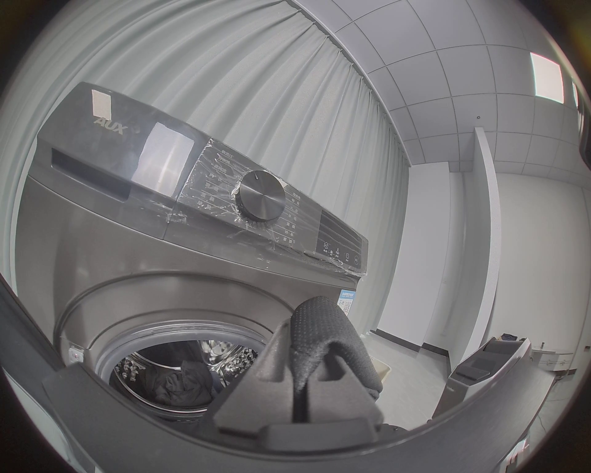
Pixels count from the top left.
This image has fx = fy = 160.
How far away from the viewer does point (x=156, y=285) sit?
0.135 m
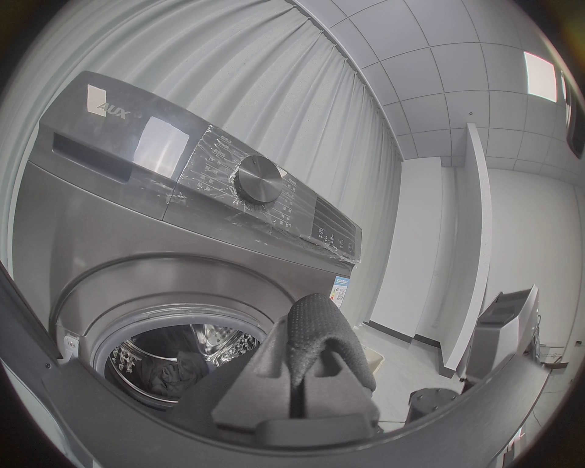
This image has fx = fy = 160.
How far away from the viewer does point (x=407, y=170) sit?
2.380 m
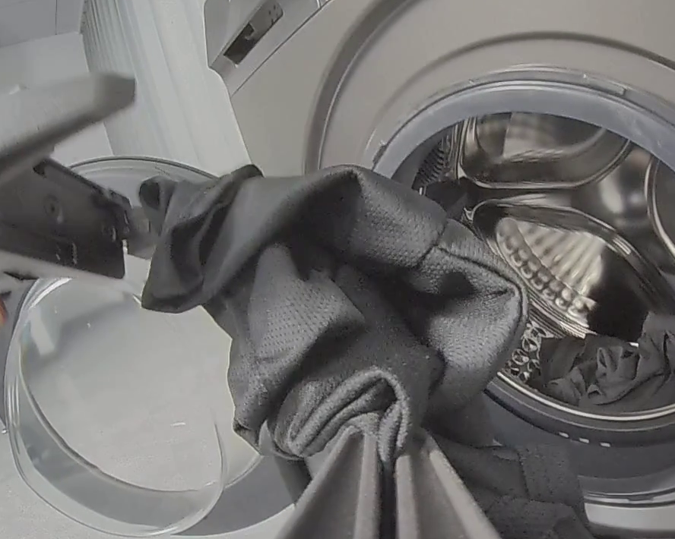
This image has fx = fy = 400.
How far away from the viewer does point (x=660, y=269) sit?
0.387 m
